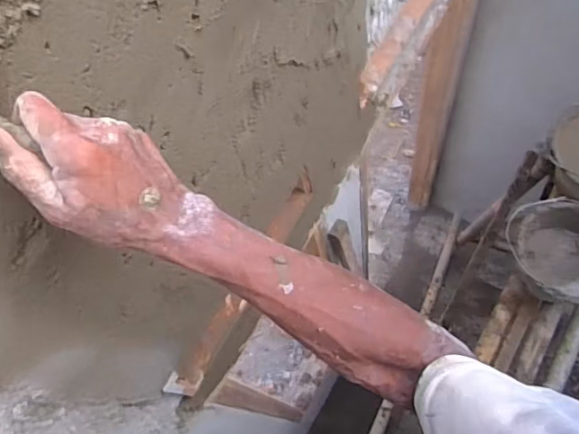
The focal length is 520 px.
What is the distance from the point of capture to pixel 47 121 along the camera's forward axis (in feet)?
1.228

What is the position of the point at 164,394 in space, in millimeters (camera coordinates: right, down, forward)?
(-212, 316, 936)

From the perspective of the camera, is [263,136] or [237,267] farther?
[263,136]

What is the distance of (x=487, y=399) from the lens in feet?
1.049

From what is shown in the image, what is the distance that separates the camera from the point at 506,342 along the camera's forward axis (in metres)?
1.472

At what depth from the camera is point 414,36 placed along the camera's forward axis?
4.608 feet

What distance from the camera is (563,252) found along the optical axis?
1.431 m

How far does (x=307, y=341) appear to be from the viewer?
0.421 metres

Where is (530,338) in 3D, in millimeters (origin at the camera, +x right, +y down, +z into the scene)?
(739, 371, 1473)

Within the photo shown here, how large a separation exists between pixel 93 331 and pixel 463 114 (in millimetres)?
2532

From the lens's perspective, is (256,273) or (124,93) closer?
(256,273)

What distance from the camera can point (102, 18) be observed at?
0.464 m

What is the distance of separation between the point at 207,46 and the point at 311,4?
23.5cm

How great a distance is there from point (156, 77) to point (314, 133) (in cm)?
50.3

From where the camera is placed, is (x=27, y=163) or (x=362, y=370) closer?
(x=27, y=163)

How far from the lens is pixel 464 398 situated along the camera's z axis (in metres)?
0.332

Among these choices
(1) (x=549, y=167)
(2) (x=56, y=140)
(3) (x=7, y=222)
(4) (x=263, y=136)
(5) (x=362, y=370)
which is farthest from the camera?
(1) (x=549, y=167)

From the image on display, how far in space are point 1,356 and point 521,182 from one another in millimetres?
1778

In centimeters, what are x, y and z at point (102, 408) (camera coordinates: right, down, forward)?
(-25.8, 27.4, 76.6)

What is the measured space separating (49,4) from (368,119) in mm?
954

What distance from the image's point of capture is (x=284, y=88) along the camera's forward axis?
82.6 cm

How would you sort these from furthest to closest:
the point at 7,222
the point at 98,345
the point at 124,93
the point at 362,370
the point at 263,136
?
the point at 263,136 → the point at 98,345 → the point at 124,93 → the point at 7,222 → the point at 362,370

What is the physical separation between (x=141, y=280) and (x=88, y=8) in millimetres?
346
